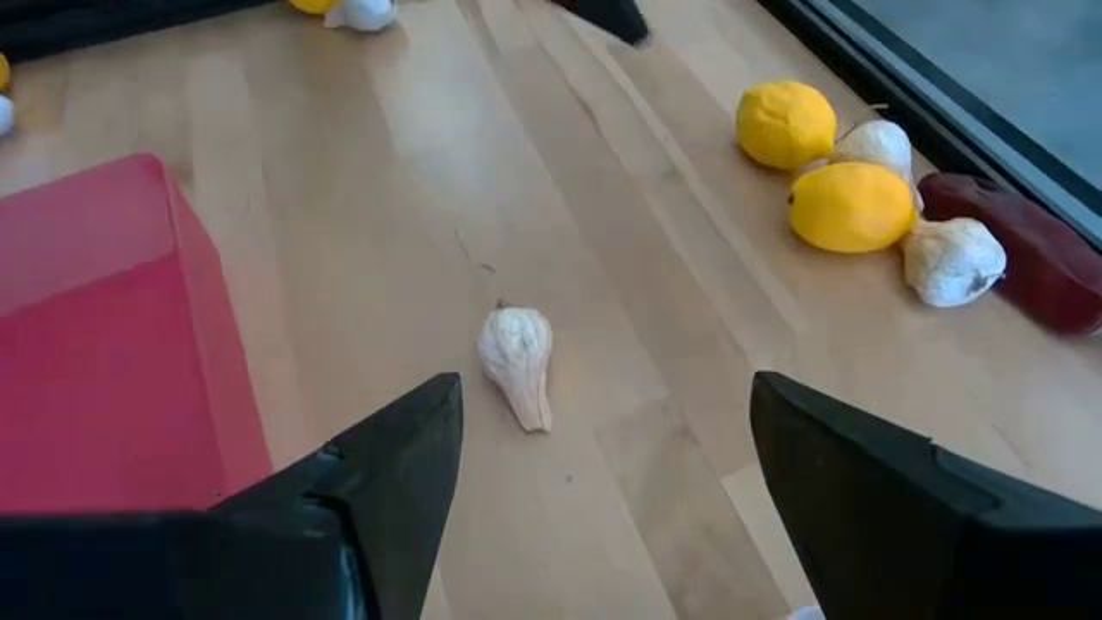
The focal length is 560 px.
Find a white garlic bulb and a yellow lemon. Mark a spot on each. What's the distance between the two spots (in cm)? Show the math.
White garlic bulb: at (873, 143), depth ≈ 33.3 cm
Yellow lemon: at (786, 121), depth ≈ 34.7 cm
Difference across the image ≈ 5.0 cm
Depth difference = 34.7 − 33.3 = 1.4 cm
Straight-line distance = √(difference across the image² + depth difference²) = √(5.0² + 1.4²) = 5.2 cm
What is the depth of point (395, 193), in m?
0.383
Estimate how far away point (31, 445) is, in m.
0.300
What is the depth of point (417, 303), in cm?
33.6
